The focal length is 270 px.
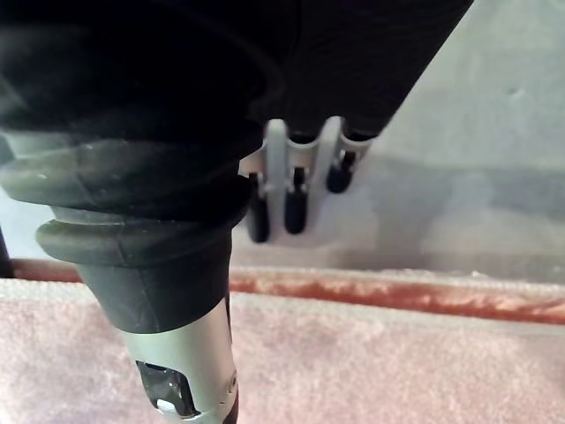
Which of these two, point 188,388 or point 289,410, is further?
point 289,410

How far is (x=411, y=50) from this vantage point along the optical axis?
0.231 ft

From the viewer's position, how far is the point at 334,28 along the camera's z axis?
0.062m

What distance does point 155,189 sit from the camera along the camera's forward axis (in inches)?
2.05

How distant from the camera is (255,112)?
0.224 ft

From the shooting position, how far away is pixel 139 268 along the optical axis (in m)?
0.062

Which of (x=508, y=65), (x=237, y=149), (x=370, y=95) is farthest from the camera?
(x=508, y=65)

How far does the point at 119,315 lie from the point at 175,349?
21 millimetres

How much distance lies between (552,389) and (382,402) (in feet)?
0.398

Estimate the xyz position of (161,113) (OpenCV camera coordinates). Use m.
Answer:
(-0.021, -0.020, 0.049)

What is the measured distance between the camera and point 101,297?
0.223 ft

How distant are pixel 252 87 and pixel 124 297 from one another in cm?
6.0

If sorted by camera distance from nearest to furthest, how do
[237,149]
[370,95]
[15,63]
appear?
[15,63] → [237,149] → [370,95]

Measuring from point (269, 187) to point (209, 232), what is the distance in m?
0.124

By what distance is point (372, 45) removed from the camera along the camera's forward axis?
0.068m

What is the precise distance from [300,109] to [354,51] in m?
0.025

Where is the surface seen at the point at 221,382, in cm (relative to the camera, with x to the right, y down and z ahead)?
(-2.0, 6.0, 10.0)

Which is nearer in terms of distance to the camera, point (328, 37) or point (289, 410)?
point (328, 37)

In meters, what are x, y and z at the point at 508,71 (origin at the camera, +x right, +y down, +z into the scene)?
(0.149, -0.096, 0.168)

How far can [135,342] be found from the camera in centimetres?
7.8

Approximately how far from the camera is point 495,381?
0.182 metres

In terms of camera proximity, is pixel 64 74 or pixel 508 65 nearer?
pixel 64 74
